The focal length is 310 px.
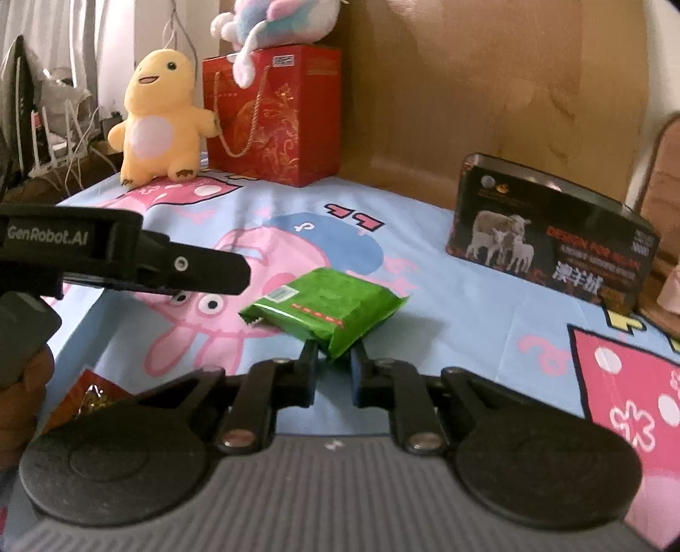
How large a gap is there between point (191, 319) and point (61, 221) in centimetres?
13.0

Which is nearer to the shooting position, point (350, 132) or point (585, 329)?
point (585, 329)

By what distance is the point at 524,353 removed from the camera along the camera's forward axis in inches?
6.41

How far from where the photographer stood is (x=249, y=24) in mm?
296

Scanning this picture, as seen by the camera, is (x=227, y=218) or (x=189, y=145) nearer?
(x=227, y=218)

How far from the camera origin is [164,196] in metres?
0.354

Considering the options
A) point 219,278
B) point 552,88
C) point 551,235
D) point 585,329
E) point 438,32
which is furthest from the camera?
point 438,32

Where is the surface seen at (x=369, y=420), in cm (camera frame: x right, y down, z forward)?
(1.7, 6.7, 13.2)

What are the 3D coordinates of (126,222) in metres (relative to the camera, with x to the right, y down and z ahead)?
(-0.054, -0.013, 0.069)

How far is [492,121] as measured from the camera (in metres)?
0.318

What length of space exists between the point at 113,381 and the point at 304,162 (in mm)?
347

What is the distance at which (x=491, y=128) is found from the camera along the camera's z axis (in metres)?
0.323

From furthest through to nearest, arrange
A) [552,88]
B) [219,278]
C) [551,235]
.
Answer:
[552,88]
[551,235]
[219,278]

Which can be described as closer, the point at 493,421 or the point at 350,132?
the point at 493,421

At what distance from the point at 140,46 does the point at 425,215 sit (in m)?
0.721

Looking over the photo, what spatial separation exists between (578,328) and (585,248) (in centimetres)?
6.8

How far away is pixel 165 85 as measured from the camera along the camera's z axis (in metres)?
0.340

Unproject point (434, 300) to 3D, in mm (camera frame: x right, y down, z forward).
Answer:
(70, 19, 208)

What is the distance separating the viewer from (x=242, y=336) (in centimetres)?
17.5

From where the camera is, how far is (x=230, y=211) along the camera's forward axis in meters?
0.322

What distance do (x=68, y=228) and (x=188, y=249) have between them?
1.94 inches

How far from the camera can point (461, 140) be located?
14.00 inches

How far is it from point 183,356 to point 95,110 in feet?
3.106
